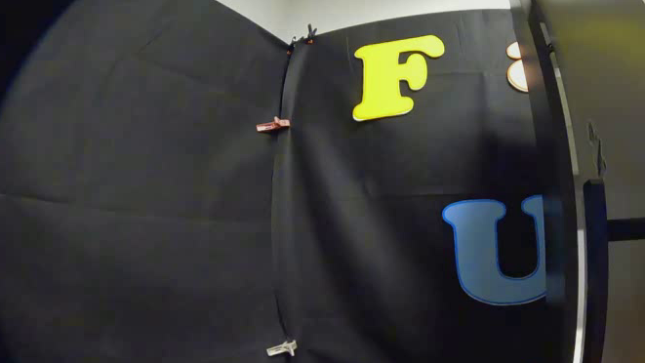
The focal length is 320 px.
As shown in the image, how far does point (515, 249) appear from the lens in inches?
25.88

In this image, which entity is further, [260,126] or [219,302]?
[260,126]

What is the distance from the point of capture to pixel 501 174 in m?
0.711

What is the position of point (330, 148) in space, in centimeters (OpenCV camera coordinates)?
(2.0, -11.1, 94.9)

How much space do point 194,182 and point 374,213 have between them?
1.627ft

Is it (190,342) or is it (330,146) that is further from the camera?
(330,146)

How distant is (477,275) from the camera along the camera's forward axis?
70.2 cm

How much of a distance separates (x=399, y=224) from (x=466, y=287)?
0.269m

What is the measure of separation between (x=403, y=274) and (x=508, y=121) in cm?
56.8

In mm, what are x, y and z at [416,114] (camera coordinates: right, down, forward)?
(256, -224, 858)

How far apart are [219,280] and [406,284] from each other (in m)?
0.506

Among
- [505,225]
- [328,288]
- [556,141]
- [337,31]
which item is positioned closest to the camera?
[556,141]

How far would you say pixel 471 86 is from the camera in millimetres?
794

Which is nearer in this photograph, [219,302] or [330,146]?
[219,302]

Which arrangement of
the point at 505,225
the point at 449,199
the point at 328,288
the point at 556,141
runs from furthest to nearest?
the point at 328,288 → the point at 449,199 → the point at 505,225 → the point at 556,141

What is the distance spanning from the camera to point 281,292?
0.874m

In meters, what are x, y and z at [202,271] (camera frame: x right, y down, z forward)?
(-0.305, 0.220, 0.690)

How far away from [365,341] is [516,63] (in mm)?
1046

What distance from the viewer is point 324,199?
92.4 cm

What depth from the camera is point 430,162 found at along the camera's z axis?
813mm

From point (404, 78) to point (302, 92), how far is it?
342 mm

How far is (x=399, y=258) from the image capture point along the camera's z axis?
81.1cm

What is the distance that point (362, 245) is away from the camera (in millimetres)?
860
